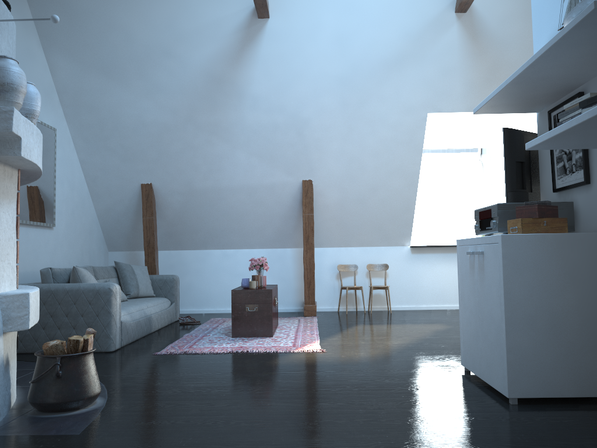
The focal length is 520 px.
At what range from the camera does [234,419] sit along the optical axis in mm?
2632

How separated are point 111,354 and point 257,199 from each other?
332cm

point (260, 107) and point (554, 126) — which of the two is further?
point (260, 107)

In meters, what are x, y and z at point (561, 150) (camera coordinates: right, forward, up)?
(1.72, 3.38, 0.48)

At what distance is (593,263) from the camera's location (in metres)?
2.82

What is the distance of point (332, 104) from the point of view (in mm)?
6412

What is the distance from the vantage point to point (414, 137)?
668 centimetres

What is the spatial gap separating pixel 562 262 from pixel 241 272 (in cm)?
551

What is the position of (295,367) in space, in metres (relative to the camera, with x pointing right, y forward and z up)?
(-0.02, 3.85, -1.07)

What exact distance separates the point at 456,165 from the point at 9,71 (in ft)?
41.0

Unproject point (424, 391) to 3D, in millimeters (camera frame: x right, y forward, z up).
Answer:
(752, 3094, -1003)

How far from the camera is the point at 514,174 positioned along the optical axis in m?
3.72

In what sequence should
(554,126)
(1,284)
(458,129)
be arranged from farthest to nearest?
1. (458,129)
2. (554,126)
3. (1,284)

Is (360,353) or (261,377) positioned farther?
(360,353)

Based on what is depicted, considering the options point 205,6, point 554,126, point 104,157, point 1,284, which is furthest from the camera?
point 104,157

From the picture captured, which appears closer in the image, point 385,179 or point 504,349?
point 504,349

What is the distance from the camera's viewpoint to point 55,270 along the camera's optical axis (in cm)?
497

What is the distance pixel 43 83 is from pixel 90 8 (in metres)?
1.04

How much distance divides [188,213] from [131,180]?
895mm

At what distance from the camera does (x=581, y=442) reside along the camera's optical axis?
2223 millimetres

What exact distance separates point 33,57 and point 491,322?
553cm

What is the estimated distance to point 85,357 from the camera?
292cm

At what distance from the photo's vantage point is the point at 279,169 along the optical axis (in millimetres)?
6977
